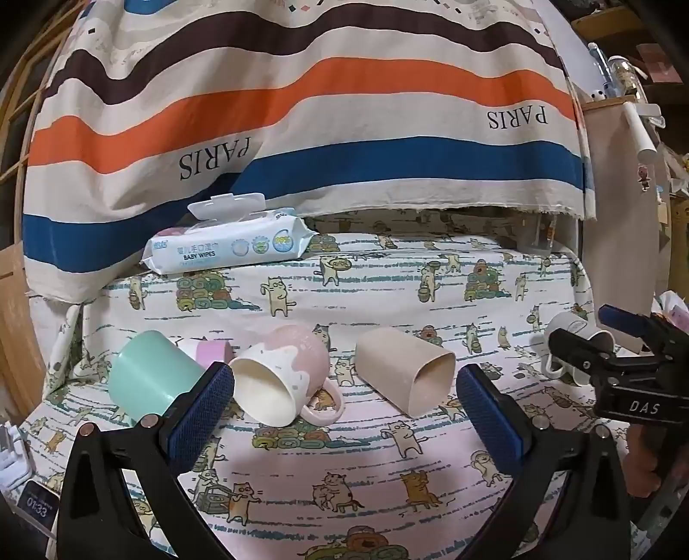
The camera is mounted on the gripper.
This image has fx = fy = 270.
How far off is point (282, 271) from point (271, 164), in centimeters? 16.0 cm
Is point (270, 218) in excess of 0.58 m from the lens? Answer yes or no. no
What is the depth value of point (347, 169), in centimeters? 36.4 cm
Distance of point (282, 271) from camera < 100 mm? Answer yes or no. no
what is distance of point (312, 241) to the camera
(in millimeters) 409 mm
